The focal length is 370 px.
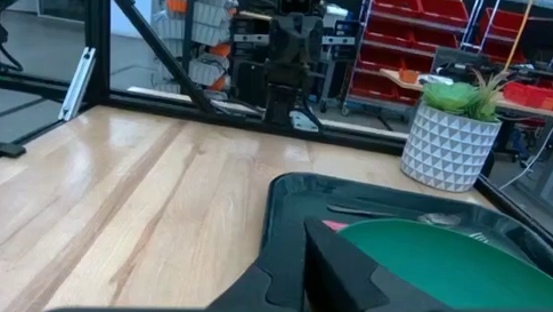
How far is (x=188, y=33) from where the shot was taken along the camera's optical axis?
248.1cm

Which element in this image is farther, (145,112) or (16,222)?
(145,112)

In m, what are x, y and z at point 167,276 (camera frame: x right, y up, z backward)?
(-0.095, -0.104, -0.314)

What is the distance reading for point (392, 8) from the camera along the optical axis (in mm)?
3541

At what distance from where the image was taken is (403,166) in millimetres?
670

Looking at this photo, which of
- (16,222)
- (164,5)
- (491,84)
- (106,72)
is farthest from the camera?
(164,5)

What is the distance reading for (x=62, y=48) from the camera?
3756mm

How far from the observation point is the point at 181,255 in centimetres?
34.4

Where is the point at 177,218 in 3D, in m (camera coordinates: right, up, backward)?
(-0.109, -0.068, -0.398)

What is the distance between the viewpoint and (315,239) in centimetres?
8.9

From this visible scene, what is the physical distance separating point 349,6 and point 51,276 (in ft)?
12.307

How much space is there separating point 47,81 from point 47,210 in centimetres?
46.6

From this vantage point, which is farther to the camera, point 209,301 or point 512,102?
point 512,102

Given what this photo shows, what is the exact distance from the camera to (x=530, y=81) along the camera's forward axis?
9.259 ft

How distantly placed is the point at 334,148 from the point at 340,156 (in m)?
0.041

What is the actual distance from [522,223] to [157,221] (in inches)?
19.44

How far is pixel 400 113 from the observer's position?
13.001 ft

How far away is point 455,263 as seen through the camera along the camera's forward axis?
38.2cm

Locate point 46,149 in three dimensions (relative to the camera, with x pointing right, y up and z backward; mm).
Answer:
(-315, 9, -494)

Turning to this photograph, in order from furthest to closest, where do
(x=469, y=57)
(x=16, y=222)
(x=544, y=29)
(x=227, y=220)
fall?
(x=544, y=29), (x=469, y=57), (x=227, y=220), (x=16, y=222)

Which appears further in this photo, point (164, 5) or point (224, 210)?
point (164, 5)

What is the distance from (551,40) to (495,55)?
44.1cm

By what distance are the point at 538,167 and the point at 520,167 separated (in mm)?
194
